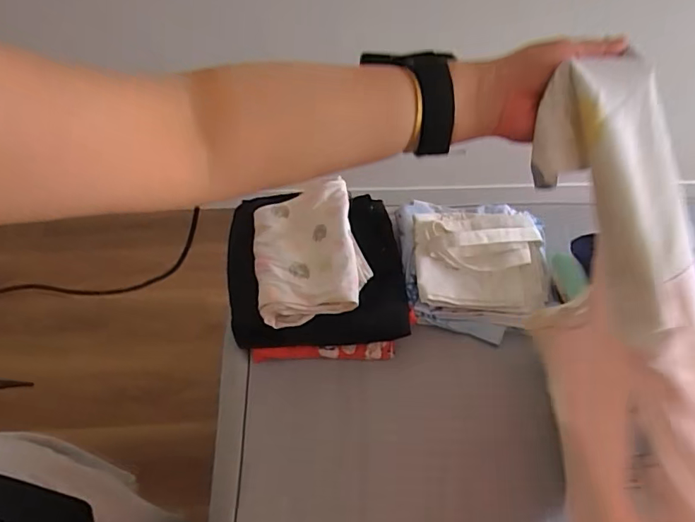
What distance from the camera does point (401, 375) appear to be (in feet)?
2.350

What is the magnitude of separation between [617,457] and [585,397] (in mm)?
92

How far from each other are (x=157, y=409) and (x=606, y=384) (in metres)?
1.098

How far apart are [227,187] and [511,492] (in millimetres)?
558

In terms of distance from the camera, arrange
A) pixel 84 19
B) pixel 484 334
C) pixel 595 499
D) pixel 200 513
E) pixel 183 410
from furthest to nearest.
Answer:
pixel 183 410, pixel 200 513, pixel 484 334, pixel 595 499, pixel 84 19

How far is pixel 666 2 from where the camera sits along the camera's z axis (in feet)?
3.169

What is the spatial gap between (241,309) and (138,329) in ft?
2.552

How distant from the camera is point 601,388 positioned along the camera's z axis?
1.736ft

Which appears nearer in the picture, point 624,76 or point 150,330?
point 624,76

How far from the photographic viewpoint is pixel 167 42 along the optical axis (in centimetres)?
30.0

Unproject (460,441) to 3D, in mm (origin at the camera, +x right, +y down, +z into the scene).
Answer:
(157, 249, 671)

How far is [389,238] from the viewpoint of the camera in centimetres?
80.6

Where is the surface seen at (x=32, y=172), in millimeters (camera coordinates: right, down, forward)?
(-150, -42, 230)

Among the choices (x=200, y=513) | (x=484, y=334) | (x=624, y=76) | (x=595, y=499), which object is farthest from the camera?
(x=200, y=513)

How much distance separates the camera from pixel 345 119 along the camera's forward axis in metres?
0.310

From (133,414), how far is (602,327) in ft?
3.738

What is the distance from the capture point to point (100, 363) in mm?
1309

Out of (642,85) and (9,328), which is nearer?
(642,85)

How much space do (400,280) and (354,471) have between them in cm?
29.0

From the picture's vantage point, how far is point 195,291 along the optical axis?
1451mm

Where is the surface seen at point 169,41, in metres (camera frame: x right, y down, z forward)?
(-0.111, -0.136, 0.300)

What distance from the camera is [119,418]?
4.048 feet

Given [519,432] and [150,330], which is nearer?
[519,432]
